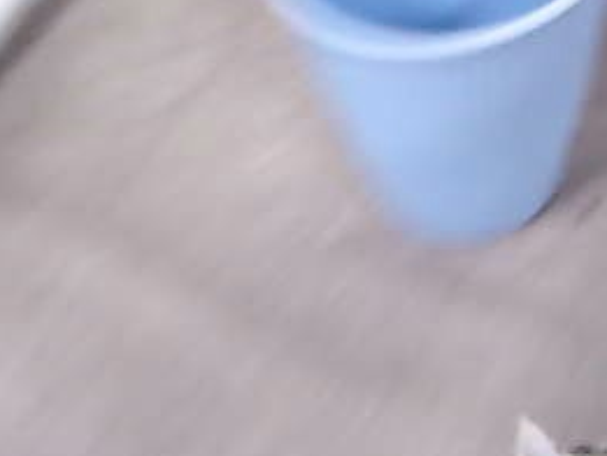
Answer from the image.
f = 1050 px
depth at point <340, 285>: 32.6 cm
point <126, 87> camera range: 38.3 cm
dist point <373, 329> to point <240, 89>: 10.7 cm
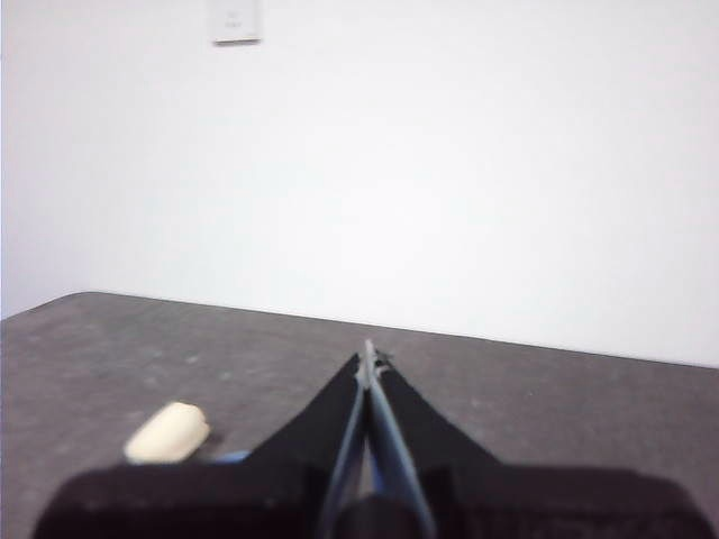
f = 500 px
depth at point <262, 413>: 62.8 cm
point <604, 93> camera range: 66.3 cm
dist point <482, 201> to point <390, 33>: 27.4 cm
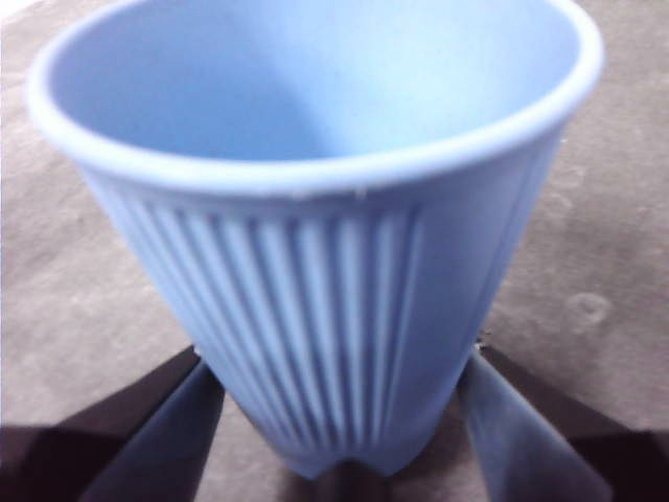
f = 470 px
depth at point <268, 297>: 6.6 cm
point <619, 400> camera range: 13.1 cm
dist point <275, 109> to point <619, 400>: 12.1 cm
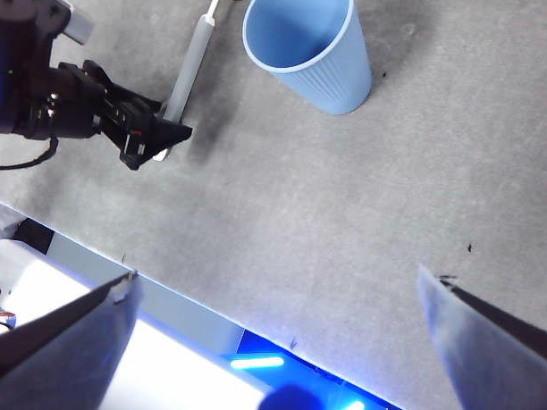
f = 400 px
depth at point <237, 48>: 43.7 cm
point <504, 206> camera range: 29.3 cm
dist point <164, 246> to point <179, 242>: 1.9 cm
